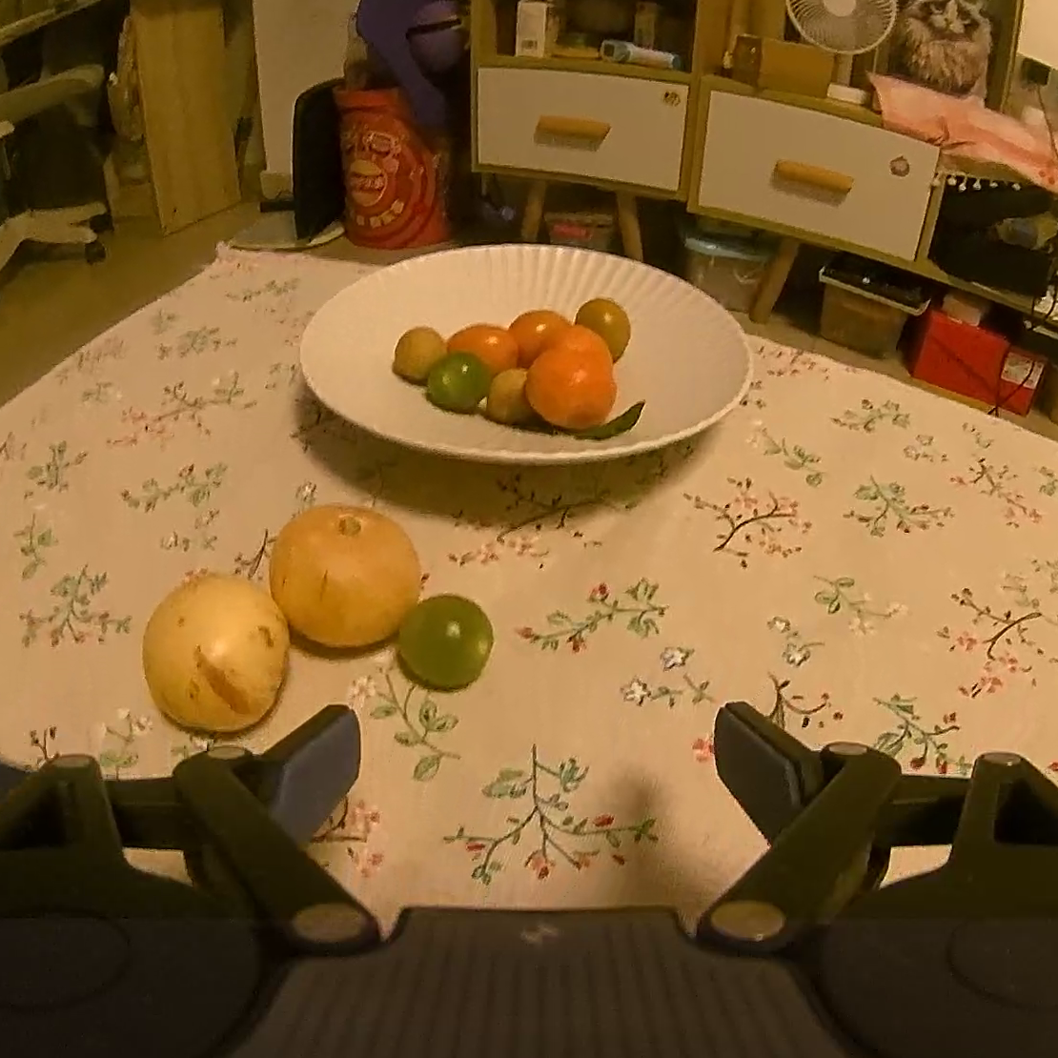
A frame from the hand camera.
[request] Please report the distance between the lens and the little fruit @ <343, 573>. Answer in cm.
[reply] About 21.8 centimetres
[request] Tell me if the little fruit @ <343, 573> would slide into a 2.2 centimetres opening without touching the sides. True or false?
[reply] False
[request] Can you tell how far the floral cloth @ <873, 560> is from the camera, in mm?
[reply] About 272 millimetres
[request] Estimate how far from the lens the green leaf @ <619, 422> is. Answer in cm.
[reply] About 27.7 centimetres
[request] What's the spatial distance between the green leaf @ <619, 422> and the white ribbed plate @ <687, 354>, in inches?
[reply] About 3.5 inches
